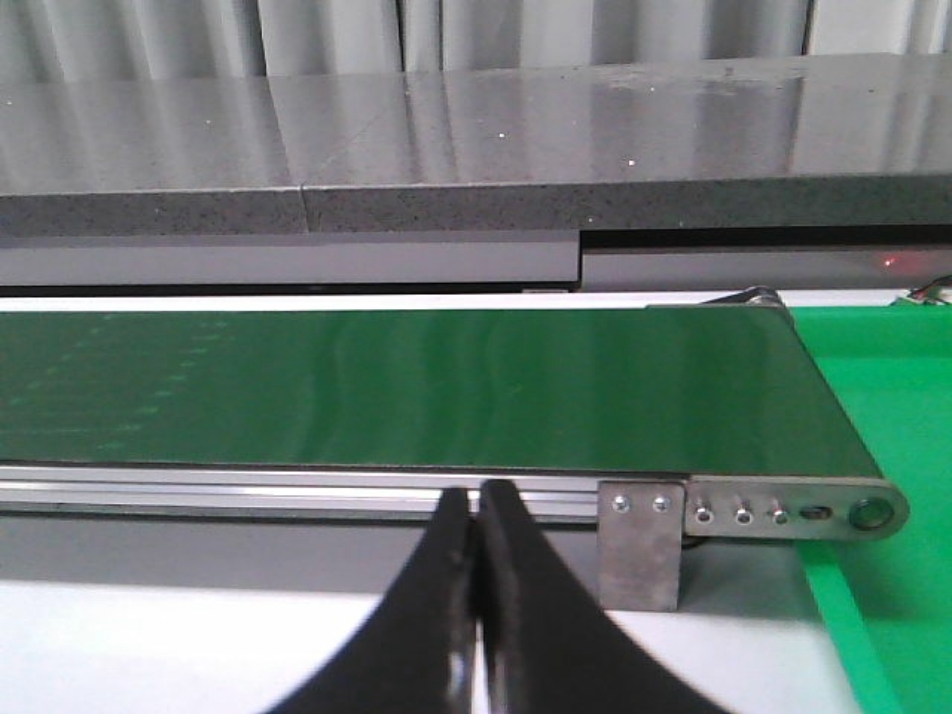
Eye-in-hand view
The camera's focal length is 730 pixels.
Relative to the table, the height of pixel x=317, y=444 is 7.0 centimetres.
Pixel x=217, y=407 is 7.0 centimetres above the table.
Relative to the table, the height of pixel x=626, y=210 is 7.2 centimetres.
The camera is 25.8 centimetres above the table.
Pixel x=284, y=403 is 7.0 centimetres above the table.
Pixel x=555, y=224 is 6.0 centimetres above the table.
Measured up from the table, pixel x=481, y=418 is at 6.9 centimetres.
